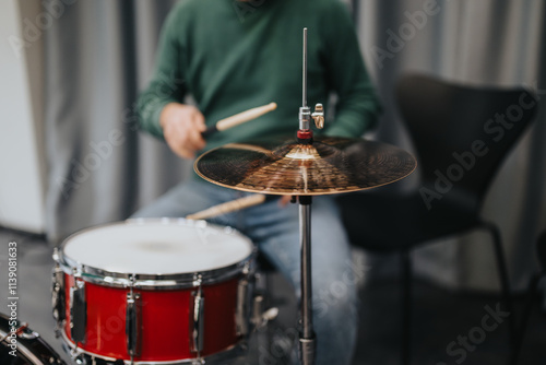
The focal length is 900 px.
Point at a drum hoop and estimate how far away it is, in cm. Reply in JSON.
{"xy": [155, 278], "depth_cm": 168.3}
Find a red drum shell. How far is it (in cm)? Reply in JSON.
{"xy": [156, 320], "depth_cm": 171.2}
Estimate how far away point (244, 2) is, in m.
2.141
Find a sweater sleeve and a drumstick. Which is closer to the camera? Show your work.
Sweater sleeve: at (163, 79), depth ≈ 219.8 cm
Drumstick: at (229, 207), depth ≈ 191.5 cm
Comparison: 191.5 < 219.8
Closer: drumstick
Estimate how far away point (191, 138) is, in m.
1.905
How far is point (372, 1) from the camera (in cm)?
263.2
